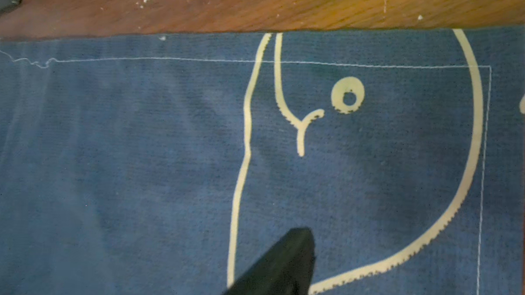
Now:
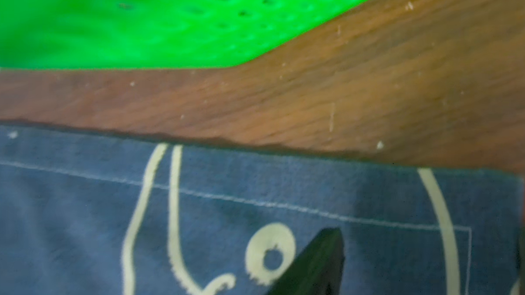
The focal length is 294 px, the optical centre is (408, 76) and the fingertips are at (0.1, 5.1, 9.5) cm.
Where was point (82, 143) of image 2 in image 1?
[211, 39]
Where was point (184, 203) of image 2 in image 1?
[285, 69]
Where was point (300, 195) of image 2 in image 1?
[367, 57]
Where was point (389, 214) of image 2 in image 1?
[432, 61]
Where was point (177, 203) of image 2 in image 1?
[280, 70]
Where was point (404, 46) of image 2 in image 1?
out of view
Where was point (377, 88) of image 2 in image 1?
out of view
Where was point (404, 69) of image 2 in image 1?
out of view
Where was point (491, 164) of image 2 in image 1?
[501, 21]
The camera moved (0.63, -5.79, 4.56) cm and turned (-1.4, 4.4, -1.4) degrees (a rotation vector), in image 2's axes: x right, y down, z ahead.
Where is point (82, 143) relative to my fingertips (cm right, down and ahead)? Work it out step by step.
Same point in image 1: (211, 39)
Lens distortion: small
Without the rotation = (211, 39) rotated by (1.4, -4.4, 1.4) degrees = (177, 24)
Disparity in y = 24 - 143 = -119 px
Pixels from centre = 24 - 76 = -52 px
Depth = (focal length · move down - pixels from centre · move ahead) / disparity = (294 · (-5.79) - (-52) · 4.56) / (-119) = (-1702.26 - (-237.12)) / (-119) = -1465.14 / (-119) = 12.3 cm
Right of the camera ≈ -13.7 cm
Down from the camera ≈ 2.6 cm
Offset = (right, down, depth) - fingertips = (-13.7, 2.6, 12.3) - (0.1, 5.1, 9.5) = (-13.8, -2.5, 2.8) cm
Would closing now pinch that exact spot? no
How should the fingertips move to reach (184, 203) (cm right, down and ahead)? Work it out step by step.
Same point in image 1: (285, 69)
Lens distortion: small
Without the rotation = (285, 69) rotated by (1.4, -4.4, 1.4) degrees = (258, 58)
Disparity in y = 58 - 203 = -145 px
Pixels from centre = 58 - 76 = -18 px
Depth = (focal length · move down - pixels from centre · move ahead) / disparity = (294 · (-5.79) - (-18) · 4.56) / (-145) = (-1702.26 - (-82.08)) / (-145) = -1620.18 / (-145) = 11.2 cm
Right of the camera ≈ -8.6 cm
Down from the camera ≈ 4.5 cm
Offset = (right, down, depth) - fingertips = (-8.6, 4.5, 11.2) - (0.1, 5.1, 9.5) = (-8.7, -0.6, 1.7) cm
Would closing now pinch that exact spot? no
